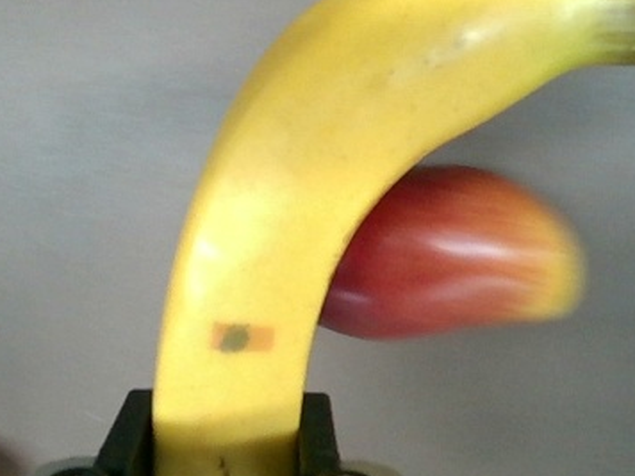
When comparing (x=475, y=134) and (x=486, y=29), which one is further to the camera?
(x=475, y=134)

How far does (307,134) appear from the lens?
0.123 m

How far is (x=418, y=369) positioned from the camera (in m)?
0.310

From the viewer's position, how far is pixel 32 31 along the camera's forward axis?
0.286 metres

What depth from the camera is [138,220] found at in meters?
0.299

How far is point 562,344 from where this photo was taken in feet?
1.005

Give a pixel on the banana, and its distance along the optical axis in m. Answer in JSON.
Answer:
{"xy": [300, 221], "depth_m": 0.127}

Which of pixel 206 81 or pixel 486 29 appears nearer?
pixel 486 29

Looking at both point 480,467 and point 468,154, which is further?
point 480,467

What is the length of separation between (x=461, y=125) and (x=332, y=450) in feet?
0.221

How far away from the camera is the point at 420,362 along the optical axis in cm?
30.9

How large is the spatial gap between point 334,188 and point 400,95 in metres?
0.020

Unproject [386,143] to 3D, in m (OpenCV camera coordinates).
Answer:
(0.012, -0.017, 0.126)

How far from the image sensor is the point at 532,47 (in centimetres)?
12.4

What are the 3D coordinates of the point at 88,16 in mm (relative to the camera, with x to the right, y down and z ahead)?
(-98, -95, 285)

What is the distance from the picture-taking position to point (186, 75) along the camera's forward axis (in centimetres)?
28.8

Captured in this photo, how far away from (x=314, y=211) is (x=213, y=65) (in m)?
0.180

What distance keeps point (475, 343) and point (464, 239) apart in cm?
7.8
